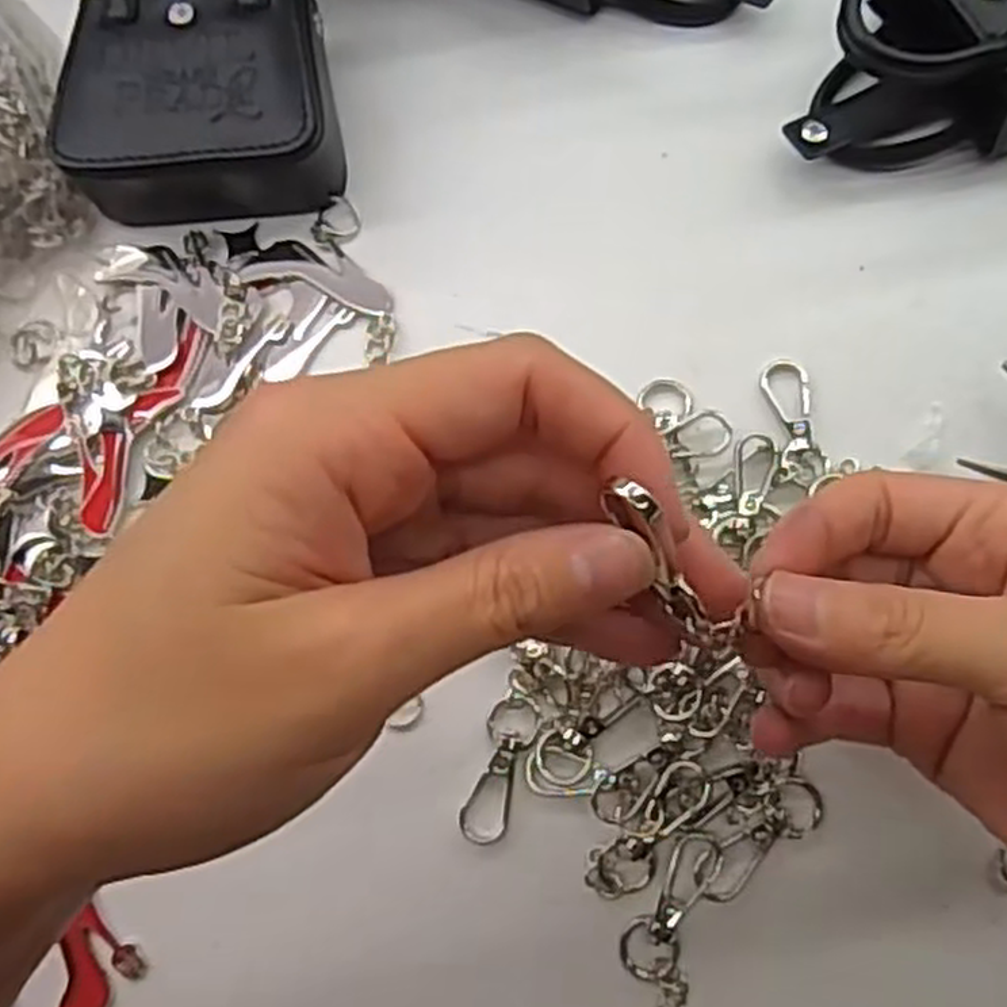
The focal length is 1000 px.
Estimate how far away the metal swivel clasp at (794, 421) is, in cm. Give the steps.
Endpoints: (777, 360), (810, 486)
True span: about 3.8 cm
Span in the image = sqrt((810 - 777)^2 + (486 - 360)^2) = 130 px
Depth = focal length * true span / span in the image = 1000 * 3.8 / 130 = 29.2 cm
